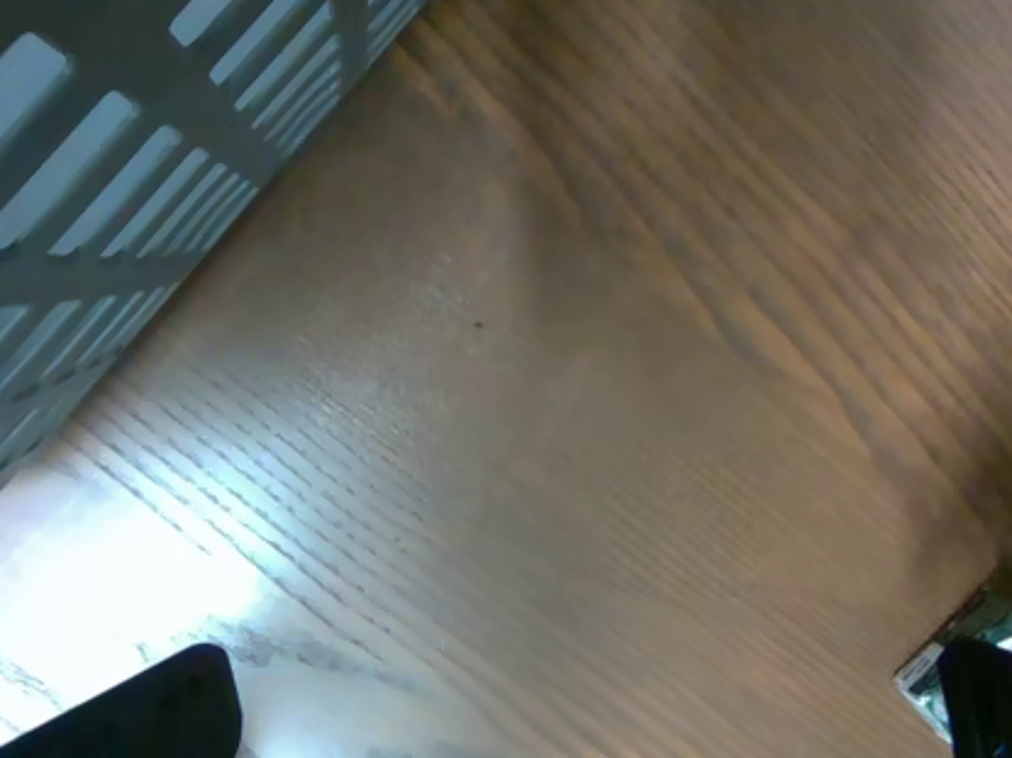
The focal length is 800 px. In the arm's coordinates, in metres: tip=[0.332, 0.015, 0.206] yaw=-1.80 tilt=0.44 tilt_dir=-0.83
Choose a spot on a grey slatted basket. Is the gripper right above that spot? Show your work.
Grey slatted basket: at (74, 110)
Going straight down, the gripper lands at: (466, 447)
Error right in the image ≈ -0.068 m
Error up in the image ≈ 0.075 m
Image right, in the arm's axes = (cos(yaw), sin(yaw)) = (cos(-1.80), sin(-1.80)) = (-0.227, -0.974)
Image up, in the arm's axes = (-sin(yaw), cos(yaw)) = (0.974, -0.227)
Move = error right × image right + error up × image up = -0.068 × (-0.227, -0.974) + 0.075 × (0.974, -0.227) = (0.088, 0.049) m
Goal = tip + move = (0.332, 0.015) + (0.088, 0.049) = (0.420, 0.064) m
Distance to move = √(0.088² + 0.049²) = 0.101 m
Lined up (within 0.02 m)? 0.101 ≥ 0.02, so no
